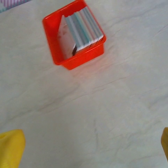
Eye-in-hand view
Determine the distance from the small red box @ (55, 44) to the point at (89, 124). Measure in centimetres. 16.8 cm.
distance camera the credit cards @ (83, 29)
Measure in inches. 9.3 in.
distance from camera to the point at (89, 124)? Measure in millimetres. 213 mm.
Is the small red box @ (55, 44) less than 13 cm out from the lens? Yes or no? No.
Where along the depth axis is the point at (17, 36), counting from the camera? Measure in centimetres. 35.9 cm.
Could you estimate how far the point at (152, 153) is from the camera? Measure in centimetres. 17.3 cm.
